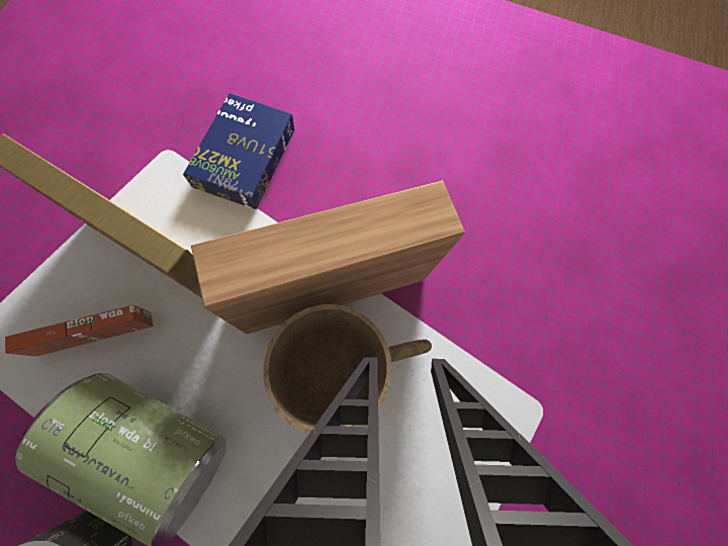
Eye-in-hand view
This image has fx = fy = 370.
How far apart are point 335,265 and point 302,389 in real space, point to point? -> ~135 millimetres.
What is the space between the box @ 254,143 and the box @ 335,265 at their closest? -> ~76 millimetres.
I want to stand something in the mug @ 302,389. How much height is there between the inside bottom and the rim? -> ~80 millimetres.
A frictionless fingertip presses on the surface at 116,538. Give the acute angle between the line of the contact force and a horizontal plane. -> ~0°.
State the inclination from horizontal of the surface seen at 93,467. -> ~5°.
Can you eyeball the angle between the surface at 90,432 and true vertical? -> ~71°.
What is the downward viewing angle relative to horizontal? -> ~72°.
